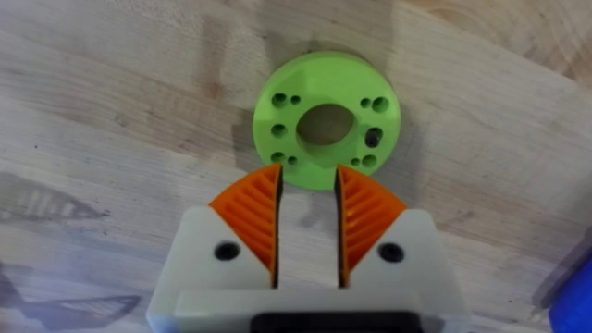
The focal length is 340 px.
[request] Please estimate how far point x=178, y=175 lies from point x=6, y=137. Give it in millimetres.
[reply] I'd say 111 mm.
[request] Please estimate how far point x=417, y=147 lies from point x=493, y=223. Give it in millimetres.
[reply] I'd say 109 mm.
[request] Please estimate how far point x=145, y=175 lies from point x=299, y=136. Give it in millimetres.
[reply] I'd say 116 mm.
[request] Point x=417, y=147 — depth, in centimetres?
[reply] 24.2 cm, roughly.
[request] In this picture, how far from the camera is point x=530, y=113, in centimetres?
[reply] I'd say 23.4 cm.
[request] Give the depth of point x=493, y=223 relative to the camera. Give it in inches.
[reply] Estimated at 11.2 in.
